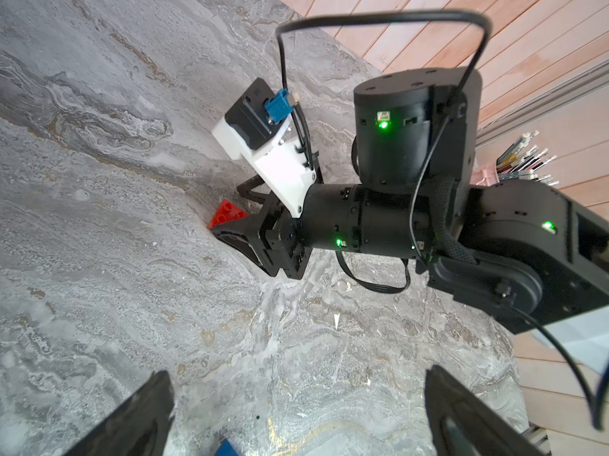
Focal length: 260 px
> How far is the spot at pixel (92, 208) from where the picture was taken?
Looks like 23 centimetres.
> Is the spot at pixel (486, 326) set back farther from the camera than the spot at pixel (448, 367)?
yes
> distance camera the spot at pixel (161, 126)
Maybe 28 centimetres.
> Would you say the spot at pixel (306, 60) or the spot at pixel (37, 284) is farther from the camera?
The spot at pixel (306, 60), by depth.
